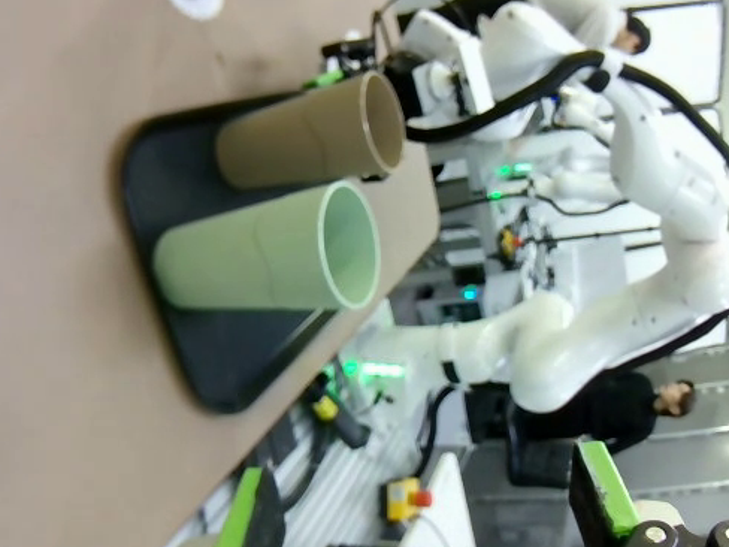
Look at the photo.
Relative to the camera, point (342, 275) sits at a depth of 40.0 centimeters.
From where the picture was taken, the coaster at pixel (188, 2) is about 45.2 centimeters away.
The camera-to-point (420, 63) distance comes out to 55.7 centimeters.
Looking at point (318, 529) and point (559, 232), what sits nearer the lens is point (318, 529).
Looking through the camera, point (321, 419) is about 87.4 centimeters away.
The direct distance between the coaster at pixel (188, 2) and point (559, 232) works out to 283.4 centimeters.
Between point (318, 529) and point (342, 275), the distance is 61.3 centimeters.
